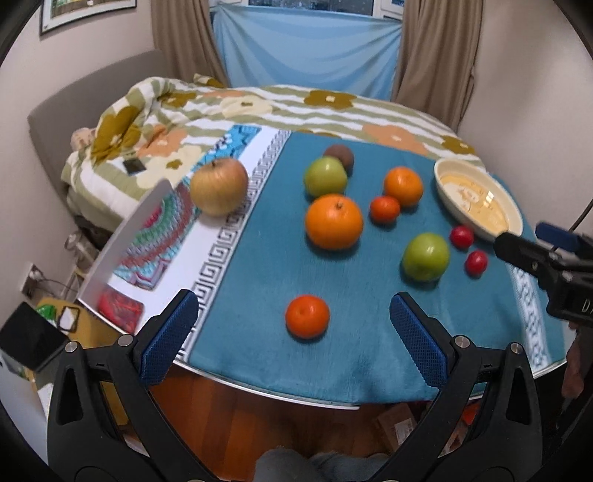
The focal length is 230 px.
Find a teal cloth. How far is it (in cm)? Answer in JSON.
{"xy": [361, 362], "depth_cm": 16.5}
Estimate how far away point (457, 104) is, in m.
1.053
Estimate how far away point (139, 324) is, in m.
0.169
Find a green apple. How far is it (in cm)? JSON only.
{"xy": [425, 261], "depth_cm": 19.6}
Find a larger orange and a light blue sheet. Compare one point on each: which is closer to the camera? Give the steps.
Larger orange: at (334, 223), depth ≈ 21.7 cm
Light blue sheet: at (344, 52), depth ≈ 118.0 cm
Comparison: 21.7 < 118.0
Answer: larger orange
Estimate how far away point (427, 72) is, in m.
1.007
